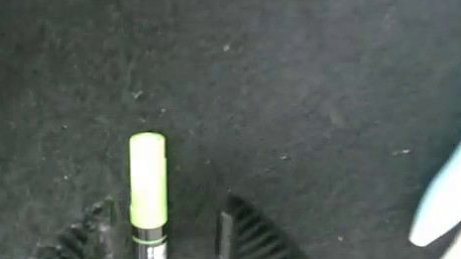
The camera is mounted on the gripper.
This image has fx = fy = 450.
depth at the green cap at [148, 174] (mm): 123
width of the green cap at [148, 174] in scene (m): 0.010
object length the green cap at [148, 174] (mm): 27
